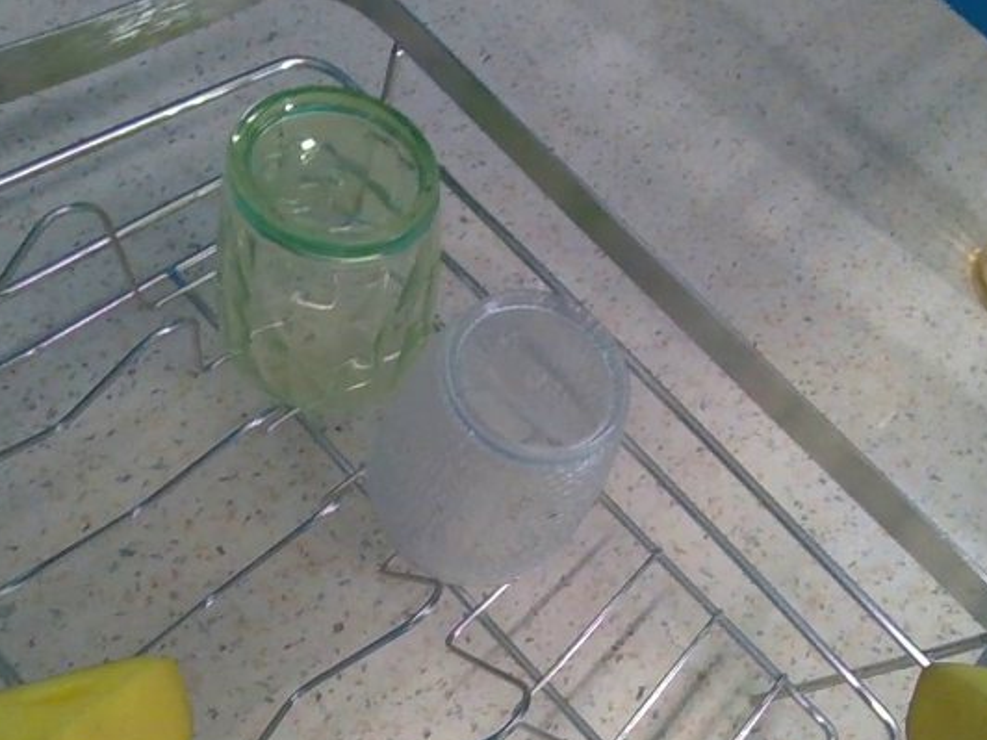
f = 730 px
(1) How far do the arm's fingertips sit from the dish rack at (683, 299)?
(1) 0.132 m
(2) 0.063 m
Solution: 1
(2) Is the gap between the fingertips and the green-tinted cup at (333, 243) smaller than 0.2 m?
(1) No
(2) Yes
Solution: 2
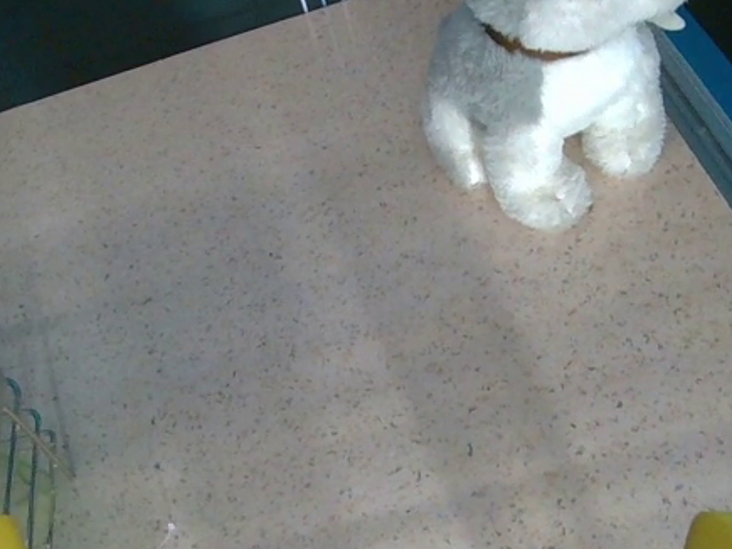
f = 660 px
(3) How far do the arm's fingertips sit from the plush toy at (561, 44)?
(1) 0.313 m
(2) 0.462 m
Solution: 1
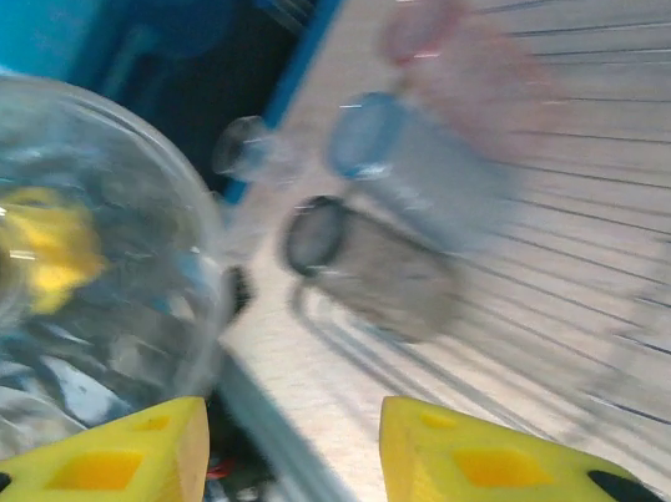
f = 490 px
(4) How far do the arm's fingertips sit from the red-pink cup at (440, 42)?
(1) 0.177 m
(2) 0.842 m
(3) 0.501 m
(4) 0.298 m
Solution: 4
